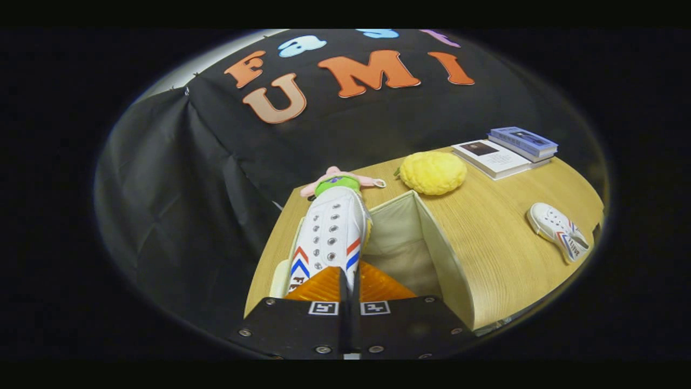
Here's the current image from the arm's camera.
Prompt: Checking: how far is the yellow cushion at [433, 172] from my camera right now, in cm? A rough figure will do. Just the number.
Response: 37

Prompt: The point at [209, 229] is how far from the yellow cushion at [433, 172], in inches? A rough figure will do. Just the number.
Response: 37

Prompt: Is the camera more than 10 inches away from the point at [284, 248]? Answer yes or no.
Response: yes

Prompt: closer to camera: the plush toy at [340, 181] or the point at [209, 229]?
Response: plush toy at [340, 181]

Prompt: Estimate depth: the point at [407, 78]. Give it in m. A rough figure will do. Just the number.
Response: 0.54

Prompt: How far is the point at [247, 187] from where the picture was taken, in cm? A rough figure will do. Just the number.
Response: 85

